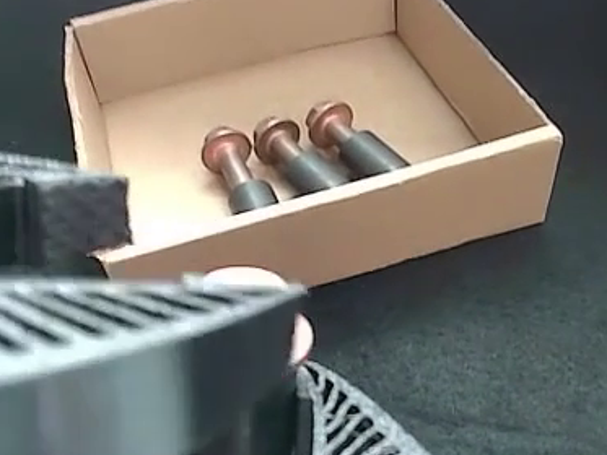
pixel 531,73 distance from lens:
363 mm
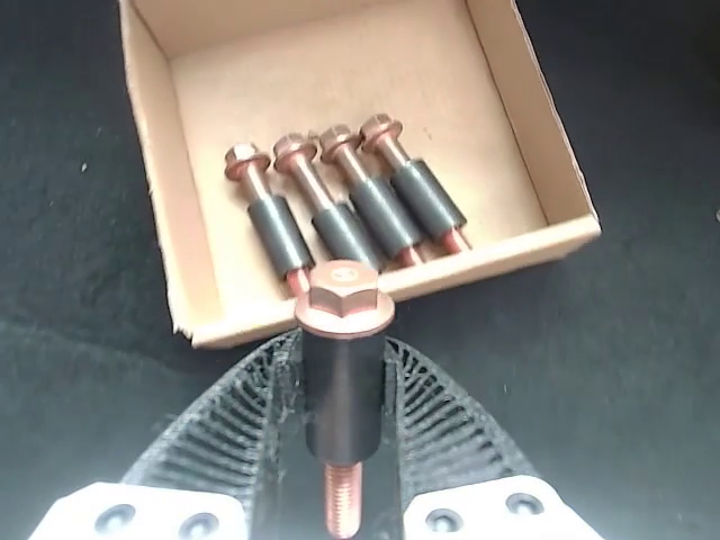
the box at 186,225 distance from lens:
218 mm
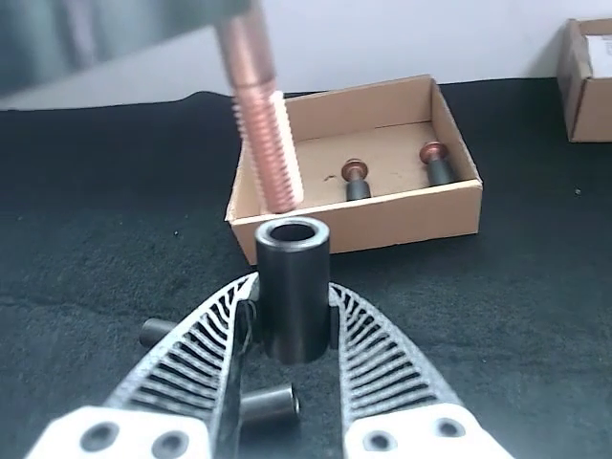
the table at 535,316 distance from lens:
230 mm
